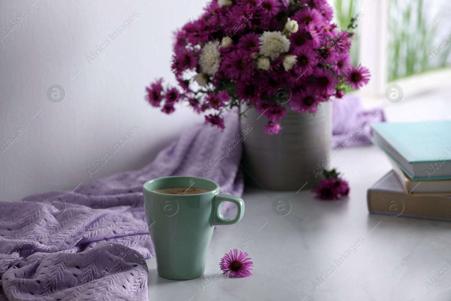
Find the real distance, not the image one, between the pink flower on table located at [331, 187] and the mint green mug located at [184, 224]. approx. 32.6 cm
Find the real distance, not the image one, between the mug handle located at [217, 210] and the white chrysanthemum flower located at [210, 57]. approx. 26.1 cm
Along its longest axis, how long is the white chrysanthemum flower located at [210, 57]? approx. 4.7 cm
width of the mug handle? approx. 3.9 cm
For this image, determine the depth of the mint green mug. approx. 76.4 cm
